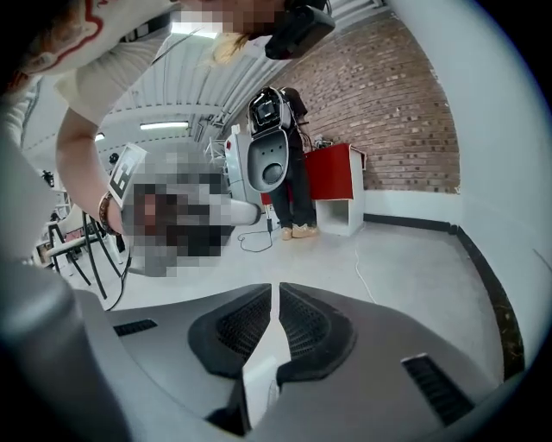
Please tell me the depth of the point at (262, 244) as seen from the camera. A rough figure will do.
About 45 inches from the camera.
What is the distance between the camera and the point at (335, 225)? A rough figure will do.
Close to 44 inches.
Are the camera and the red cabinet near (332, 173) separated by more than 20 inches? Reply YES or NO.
YES
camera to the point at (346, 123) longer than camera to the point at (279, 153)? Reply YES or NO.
YES
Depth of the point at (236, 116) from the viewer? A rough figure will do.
The depth is 114 inches.
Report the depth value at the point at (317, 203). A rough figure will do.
It's roughly 48 inches from the lens.
